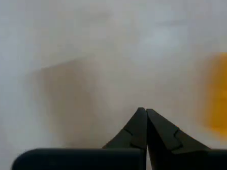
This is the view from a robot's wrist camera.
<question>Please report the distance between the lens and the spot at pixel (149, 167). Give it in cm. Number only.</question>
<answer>13.2</answer>
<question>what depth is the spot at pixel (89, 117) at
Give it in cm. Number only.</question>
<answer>12.6</answer>
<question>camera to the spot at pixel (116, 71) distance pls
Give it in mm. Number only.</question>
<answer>123</answer>
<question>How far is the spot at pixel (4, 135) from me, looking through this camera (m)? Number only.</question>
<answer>0.125</answer>
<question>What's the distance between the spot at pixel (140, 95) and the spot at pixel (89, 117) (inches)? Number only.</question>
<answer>1.7</answer>
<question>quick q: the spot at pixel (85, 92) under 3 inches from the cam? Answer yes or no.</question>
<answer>no</answer>
